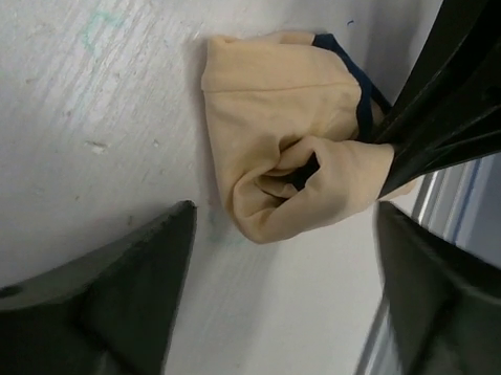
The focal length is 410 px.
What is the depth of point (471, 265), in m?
0.09
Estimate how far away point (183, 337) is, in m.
0.16
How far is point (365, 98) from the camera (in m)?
0.20
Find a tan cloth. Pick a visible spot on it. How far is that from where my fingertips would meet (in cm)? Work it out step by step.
Where the fingertips would meet: pixel (286, 207), depth ≈ 14.8 cm
Tan cloth: pixel (282, 94), depth ≈ 16.3 cm
Forward = object depth − fingertip depth = 16.3 − 14.8 = 1.5 cm
Right of the fingertips ≈ -0.2 cm
Down from the fingertips ≈ -4.2 cm
Straight-line distance = √(forward² + right² + down²) = √(1.5² + (-0.2)² + (-4.2)²) = 4.5 cm
